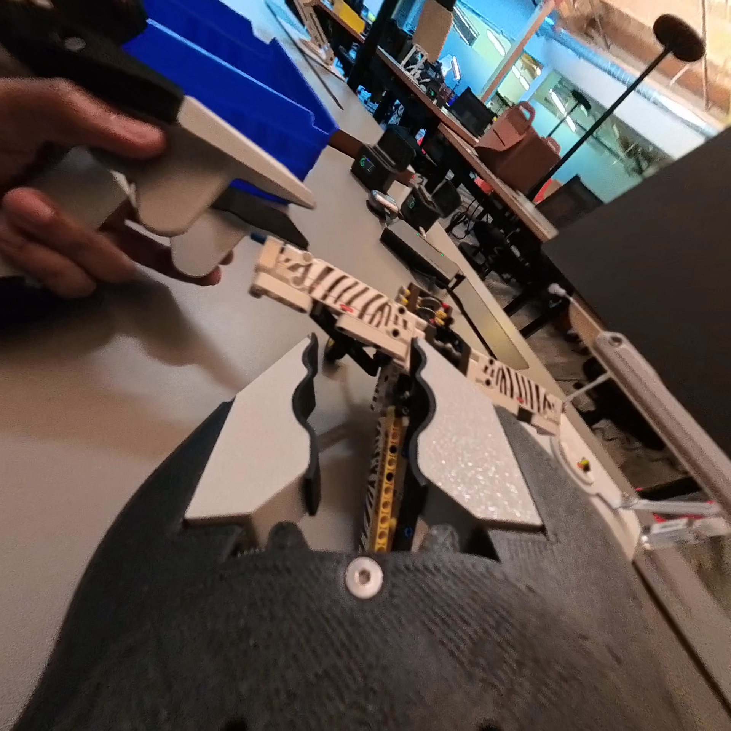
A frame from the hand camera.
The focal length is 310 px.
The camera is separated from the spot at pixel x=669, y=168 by 31.3 centimetres.
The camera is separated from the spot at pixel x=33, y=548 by 12.1 centimetres.
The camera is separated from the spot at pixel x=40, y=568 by 11.9 centimetres.
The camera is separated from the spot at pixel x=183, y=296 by 22.4 centimetres.
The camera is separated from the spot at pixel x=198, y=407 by 18.6 centimetres.
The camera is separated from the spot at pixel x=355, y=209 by 49.1 centimetres.
